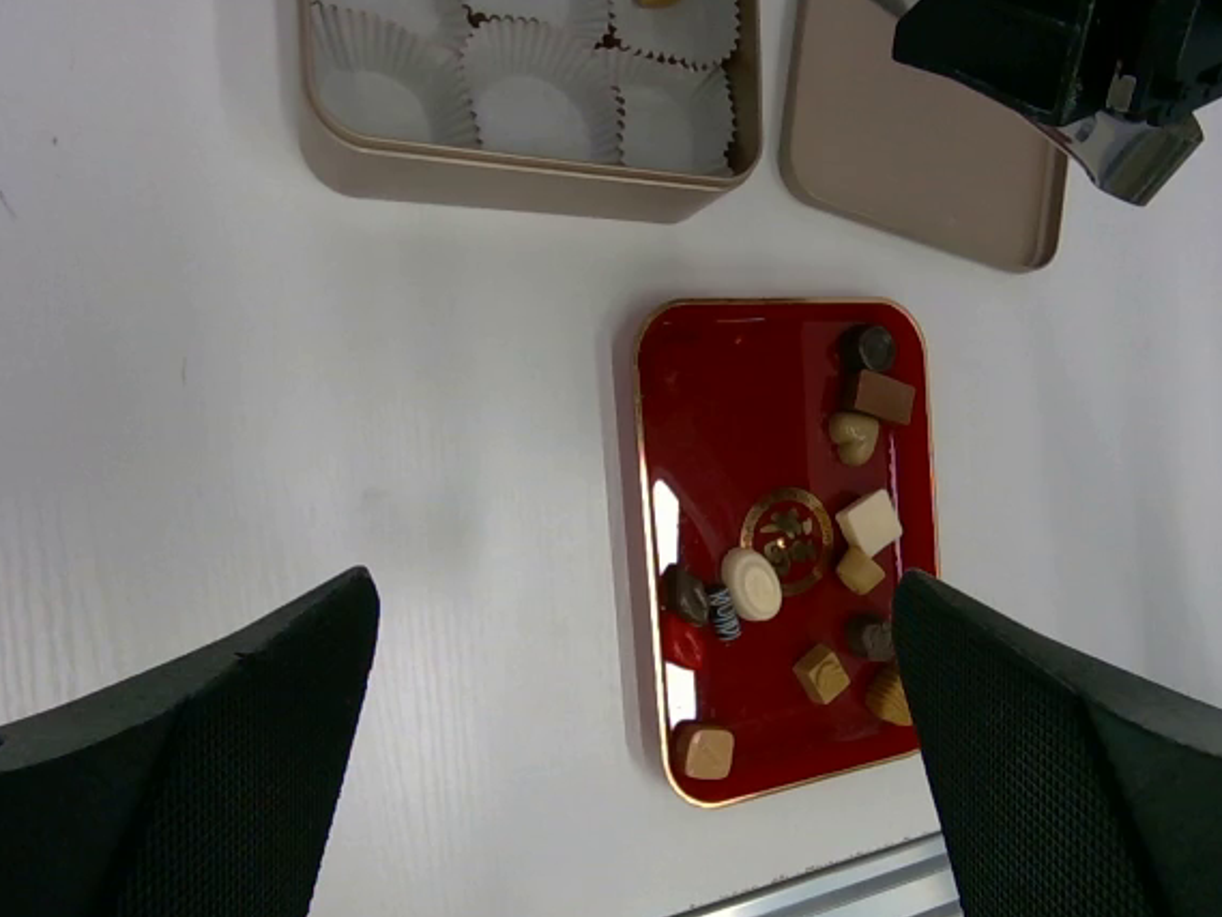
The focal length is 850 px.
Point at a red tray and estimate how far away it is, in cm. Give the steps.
Location: (739, 376)
Endpoints: (775, 302), (806, 782)
Size in the image = √((806 - 775)² + (782 - 302)²) = 481 px
Physical size ≈ 23.9 cm
Distance = focal length × physical size / size in the image = 850 × 23.9 / 481 = 42.2 cm
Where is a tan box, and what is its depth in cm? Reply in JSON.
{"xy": [372, 168], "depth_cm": 31.7}
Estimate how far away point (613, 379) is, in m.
0.394
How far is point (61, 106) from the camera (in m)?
0.306
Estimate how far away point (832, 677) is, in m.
0.425
